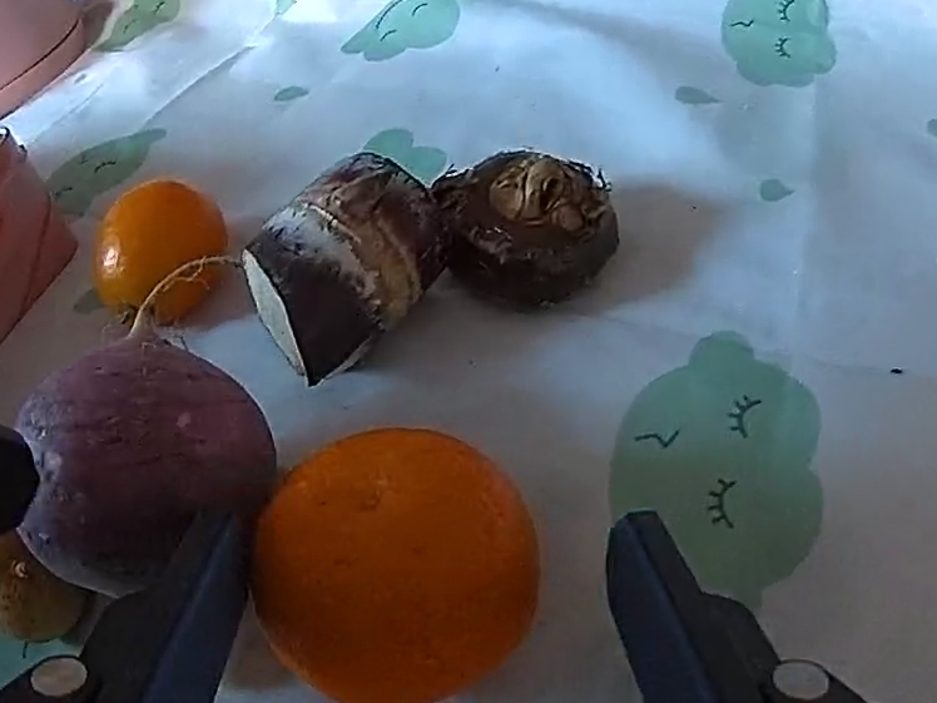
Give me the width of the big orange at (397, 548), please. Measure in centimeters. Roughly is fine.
Approx. 4 cm.
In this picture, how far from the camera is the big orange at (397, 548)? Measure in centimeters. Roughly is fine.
Approx. 11 cm.
